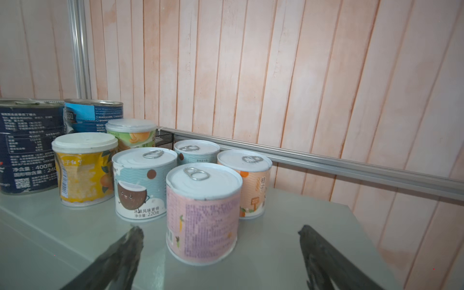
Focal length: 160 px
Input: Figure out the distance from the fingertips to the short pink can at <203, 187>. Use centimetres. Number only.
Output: 5.1
